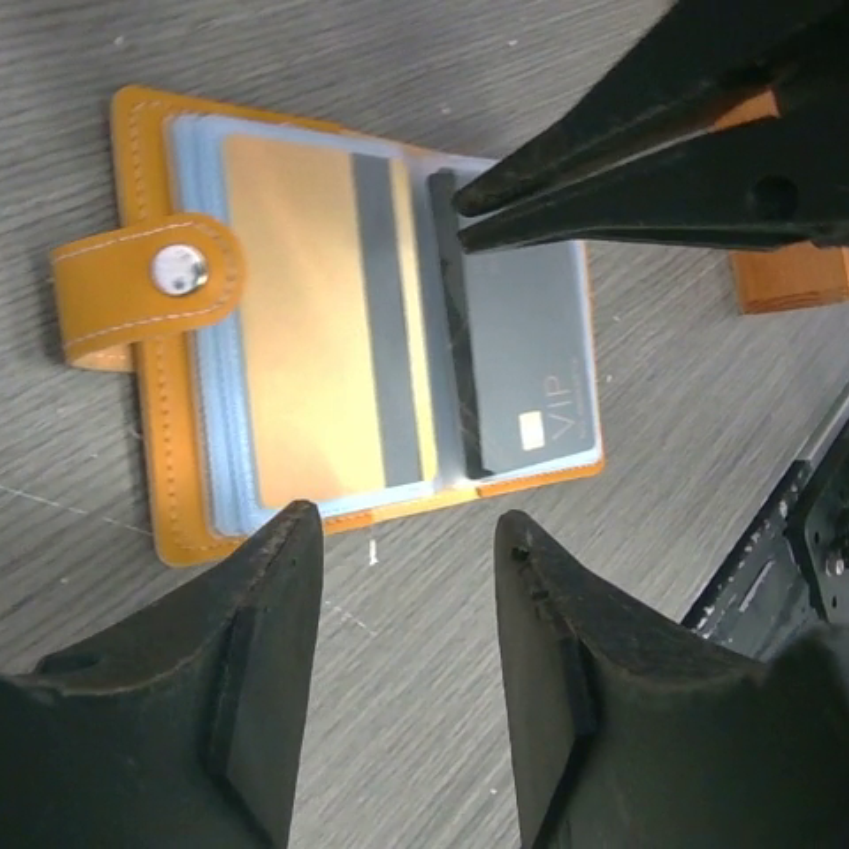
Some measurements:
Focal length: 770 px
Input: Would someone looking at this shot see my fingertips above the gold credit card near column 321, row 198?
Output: No.
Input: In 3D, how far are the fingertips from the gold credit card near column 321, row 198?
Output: 8.5 centimeters.
